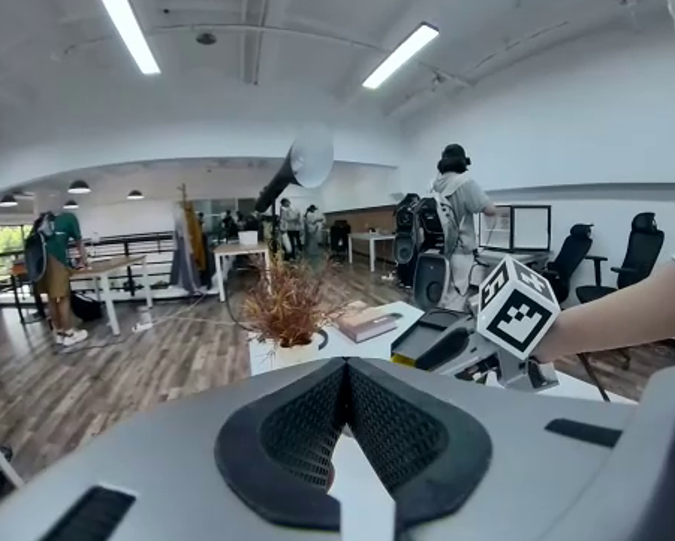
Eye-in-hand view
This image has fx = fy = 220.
From this vantage point, how far off is the potted dry plant at (288,337)?

About 0.46 metres

From this vantage point, how far off is the surface at (207,134)?

About 2.70 metres

From this vantage point, how far off is the surface at (169,99)?

About 2.36 metres

From this vantage point, how far off is the surface at (210,110)?

About 2.61 metres

From this vantage point, how far off is the surface at (150,277)?

About 3.05 metres

